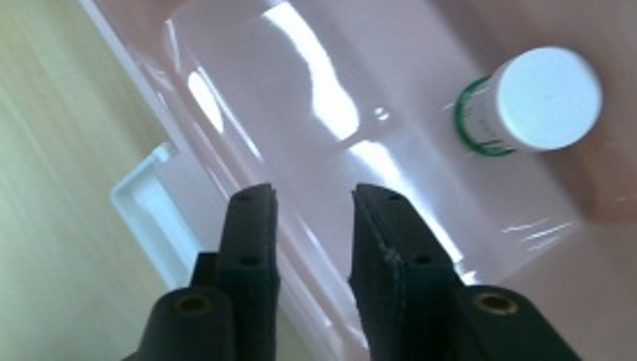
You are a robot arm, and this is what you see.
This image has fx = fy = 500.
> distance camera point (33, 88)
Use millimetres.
246 millimeters
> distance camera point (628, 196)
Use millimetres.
248 millimeters
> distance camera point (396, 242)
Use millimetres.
83 millimeters
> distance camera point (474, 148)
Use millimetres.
254 millimeters
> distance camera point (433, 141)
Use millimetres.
255 millimeters
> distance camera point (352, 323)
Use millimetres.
251 millimeters
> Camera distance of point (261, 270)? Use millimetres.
75 millimeters
